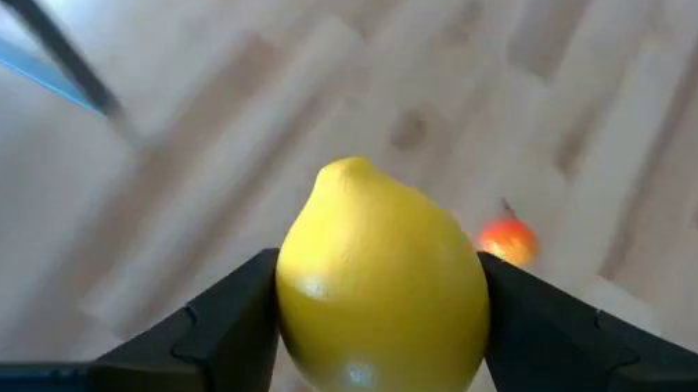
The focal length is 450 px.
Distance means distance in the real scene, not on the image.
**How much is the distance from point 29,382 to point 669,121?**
43.2 centimeters.

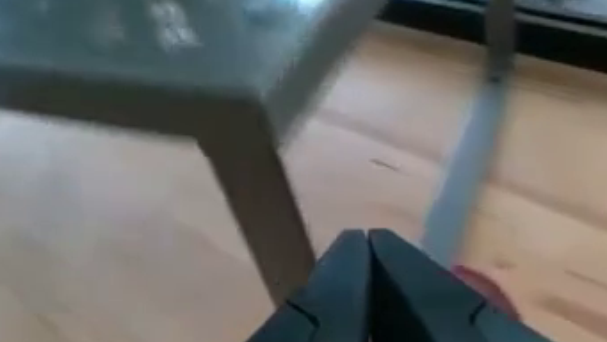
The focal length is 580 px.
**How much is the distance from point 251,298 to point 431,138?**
11.5 centimeters.

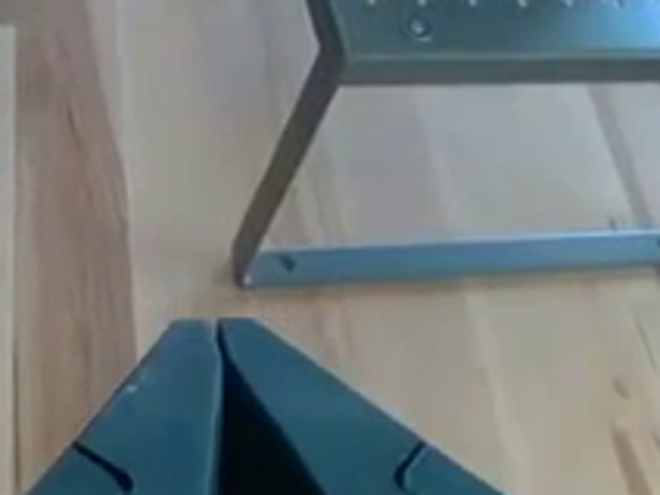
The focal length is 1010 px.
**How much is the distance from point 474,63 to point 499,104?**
19.0 centimeters.

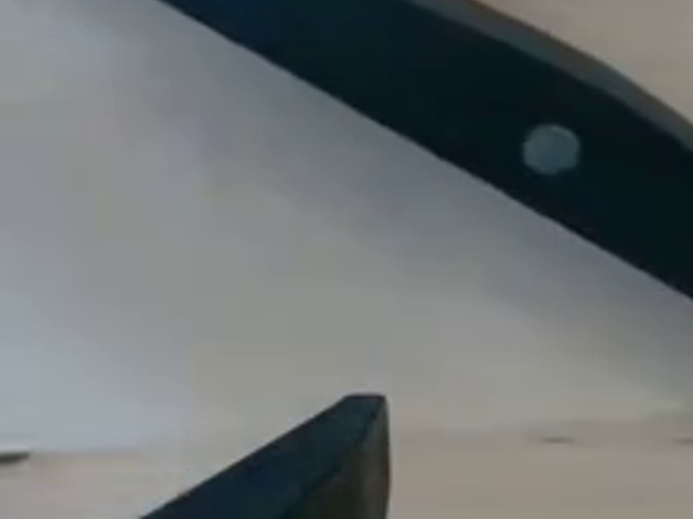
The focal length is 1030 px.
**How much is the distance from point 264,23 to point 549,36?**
3.2 centimeters.

